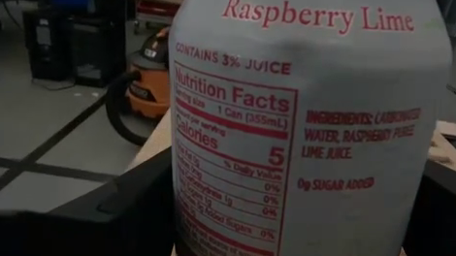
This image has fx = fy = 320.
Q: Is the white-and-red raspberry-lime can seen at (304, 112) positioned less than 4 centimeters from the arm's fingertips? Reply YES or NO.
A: NO
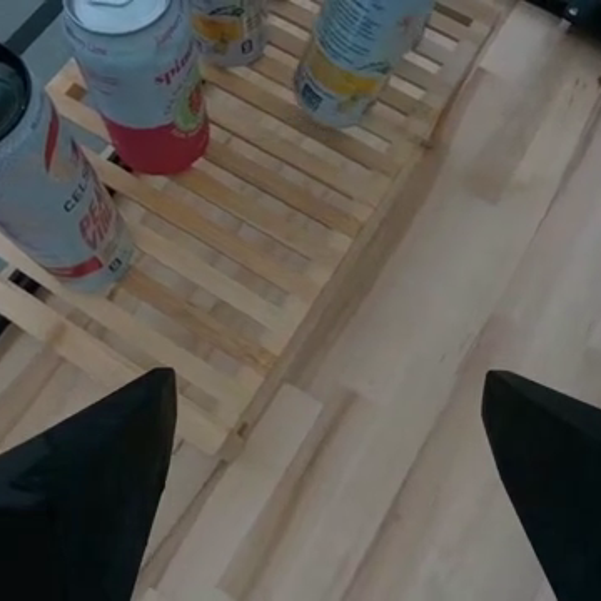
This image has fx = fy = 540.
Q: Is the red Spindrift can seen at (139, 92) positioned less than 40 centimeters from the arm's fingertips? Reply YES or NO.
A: YES
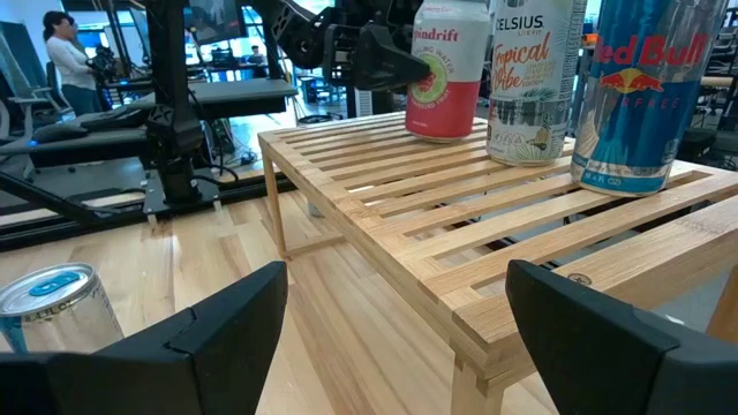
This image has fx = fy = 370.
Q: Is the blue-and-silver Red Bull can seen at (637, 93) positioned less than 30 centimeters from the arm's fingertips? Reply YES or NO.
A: YES
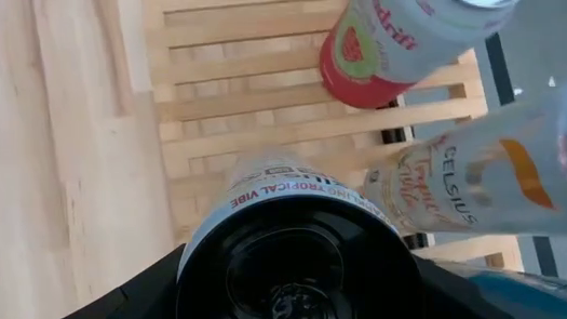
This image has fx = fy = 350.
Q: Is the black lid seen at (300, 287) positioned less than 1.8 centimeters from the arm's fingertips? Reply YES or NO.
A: NO
